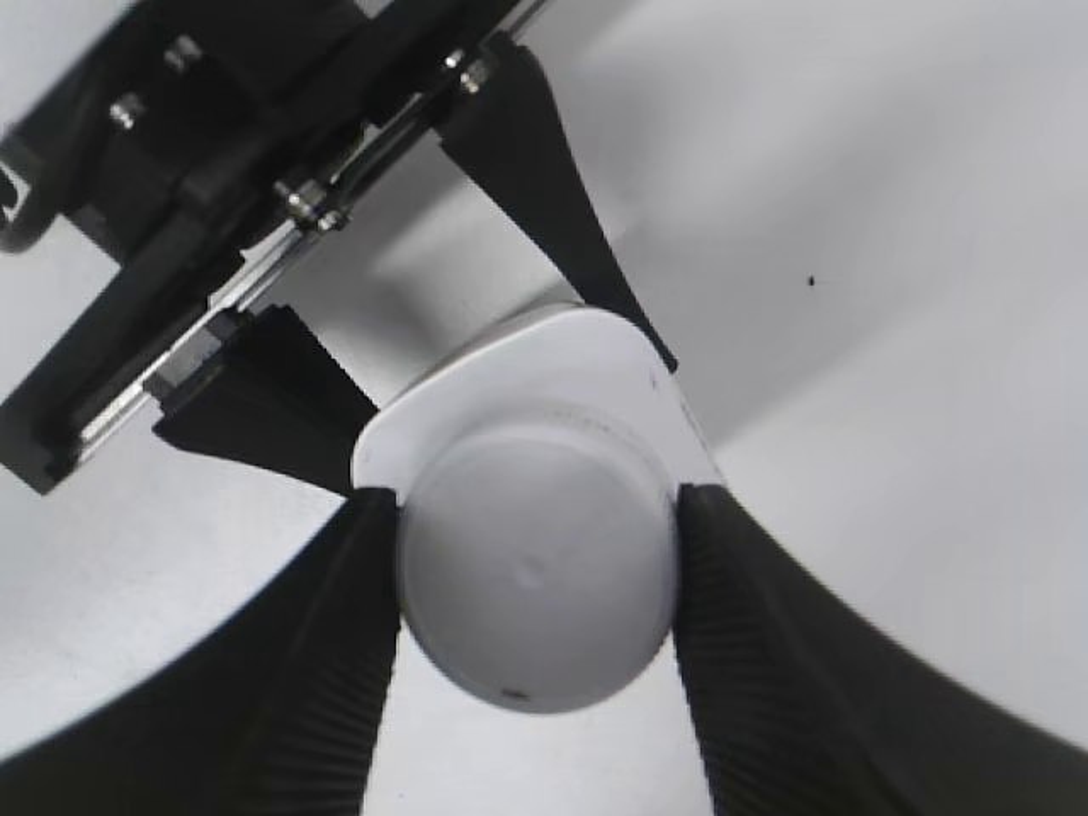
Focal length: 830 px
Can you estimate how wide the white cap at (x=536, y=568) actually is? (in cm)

I'd put it at 3.6 cm.

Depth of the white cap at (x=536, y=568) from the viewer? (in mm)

Estimated at 105 mm.

